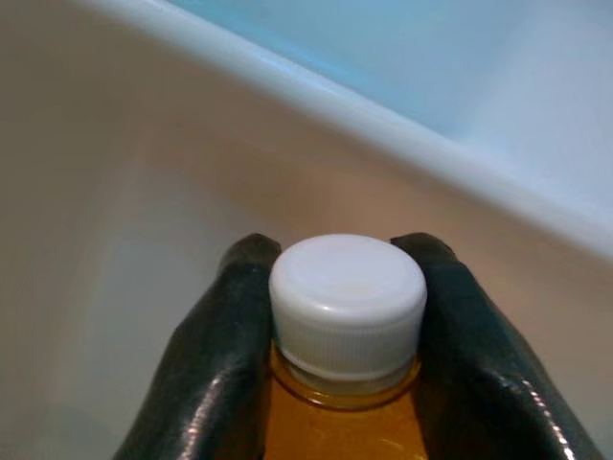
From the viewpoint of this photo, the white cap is six centimetres away.
